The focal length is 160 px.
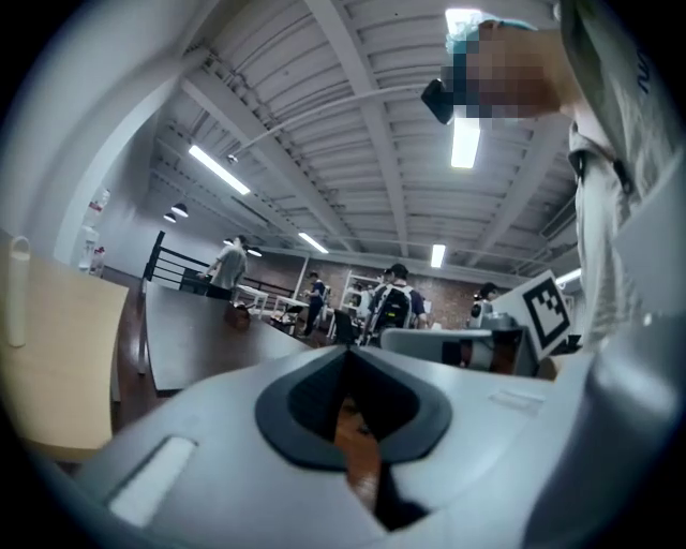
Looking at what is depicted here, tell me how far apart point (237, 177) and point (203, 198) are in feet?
10.11

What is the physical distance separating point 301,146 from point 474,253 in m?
3.81

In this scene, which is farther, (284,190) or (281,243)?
(281,243)

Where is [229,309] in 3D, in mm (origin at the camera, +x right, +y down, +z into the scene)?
(-643, 226, 789)

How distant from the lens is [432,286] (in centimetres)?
387.6

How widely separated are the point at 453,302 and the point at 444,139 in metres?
3.69

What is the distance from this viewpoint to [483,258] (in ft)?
10.01

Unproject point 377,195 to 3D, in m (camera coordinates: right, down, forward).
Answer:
(0.567, -1.238, 2.550)

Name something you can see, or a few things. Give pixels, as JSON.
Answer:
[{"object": "cup", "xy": [16, 291]}]

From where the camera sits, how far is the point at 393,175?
1.71 meters

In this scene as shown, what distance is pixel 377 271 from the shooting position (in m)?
4.35

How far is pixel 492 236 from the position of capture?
6.818ft

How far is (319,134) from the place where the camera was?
5.363ft

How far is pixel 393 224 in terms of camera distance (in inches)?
129.75

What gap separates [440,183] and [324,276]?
12.445ft

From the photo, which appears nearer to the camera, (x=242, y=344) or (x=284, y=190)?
(x=242, y=344)

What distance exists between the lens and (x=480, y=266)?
327.5 centimetres

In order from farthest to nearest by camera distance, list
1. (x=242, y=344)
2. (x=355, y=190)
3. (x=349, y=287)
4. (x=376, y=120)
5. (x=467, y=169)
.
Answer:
(x=349, y=287), (x=355, y=190), (x=467, y=169), (x=376, y=120), (x=242, y=344)
